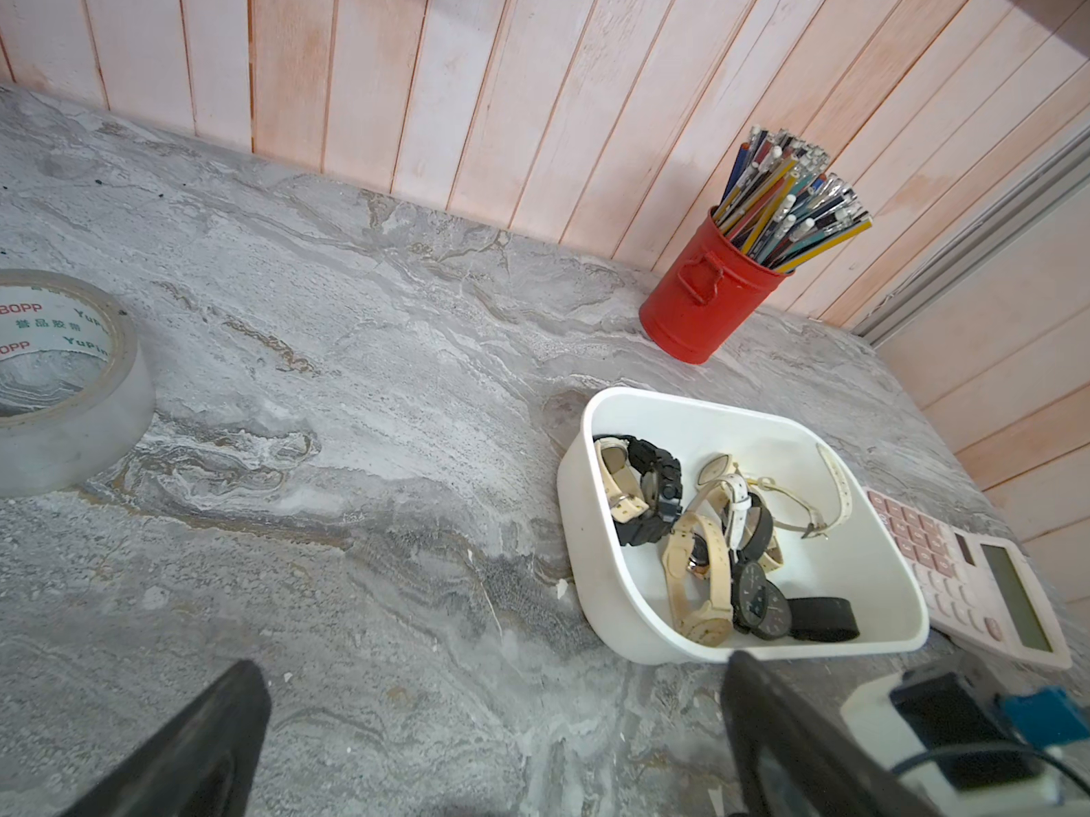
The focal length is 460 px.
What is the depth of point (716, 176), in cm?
53.1
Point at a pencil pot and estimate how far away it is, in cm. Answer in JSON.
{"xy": [713, 288], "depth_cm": 41.8}
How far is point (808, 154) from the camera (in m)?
0.360
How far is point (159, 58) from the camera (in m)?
0.391
